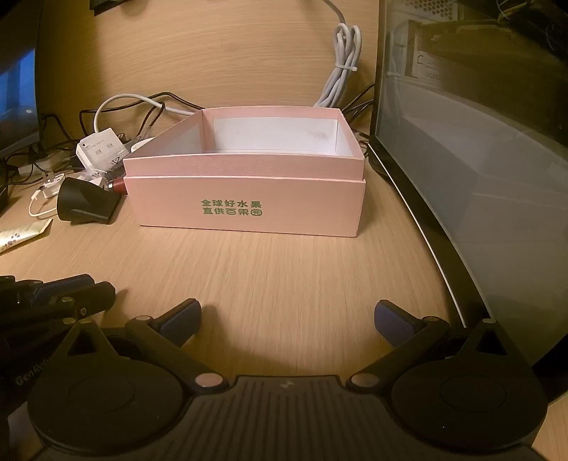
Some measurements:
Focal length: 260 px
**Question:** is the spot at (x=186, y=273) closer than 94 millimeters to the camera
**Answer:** no

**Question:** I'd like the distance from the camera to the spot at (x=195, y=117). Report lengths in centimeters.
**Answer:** approx. 31.5 centimeters

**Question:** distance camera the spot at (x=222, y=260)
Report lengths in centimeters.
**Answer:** approx. 19.5 centimeters

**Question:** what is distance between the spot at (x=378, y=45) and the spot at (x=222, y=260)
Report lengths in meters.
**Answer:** approx. 0.315 meters

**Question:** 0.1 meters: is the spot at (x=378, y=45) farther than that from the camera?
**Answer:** yes

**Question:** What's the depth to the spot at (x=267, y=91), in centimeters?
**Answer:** approx. 37.1 centimeters

